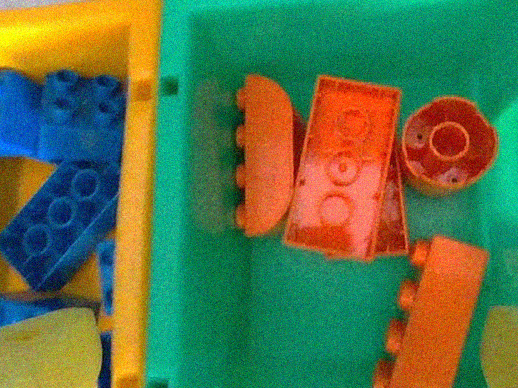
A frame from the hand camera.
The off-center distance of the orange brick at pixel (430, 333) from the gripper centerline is 4.8 centimetres to the right.
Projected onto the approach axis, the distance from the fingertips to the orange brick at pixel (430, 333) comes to 5.2 centimetres.
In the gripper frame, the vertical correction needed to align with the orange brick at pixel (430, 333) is 5.5 centimetres down.
